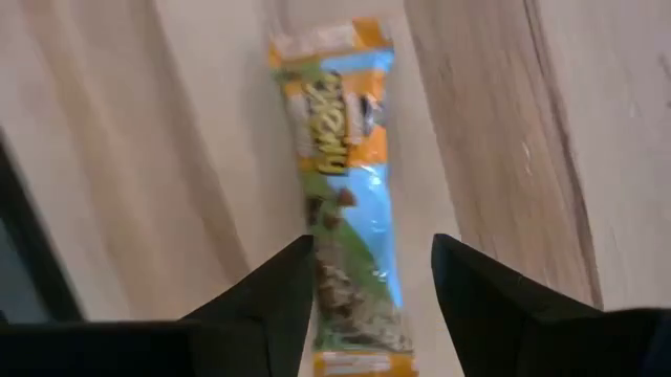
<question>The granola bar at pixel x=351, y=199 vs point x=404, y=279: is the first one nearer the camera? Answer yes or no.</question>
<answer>Yes.</answer>
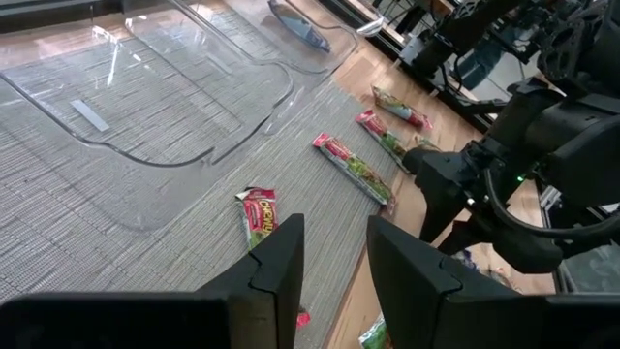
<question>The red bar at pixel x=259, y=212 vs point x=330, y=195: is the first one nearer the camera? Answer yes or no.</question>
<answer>Yes.</answer>
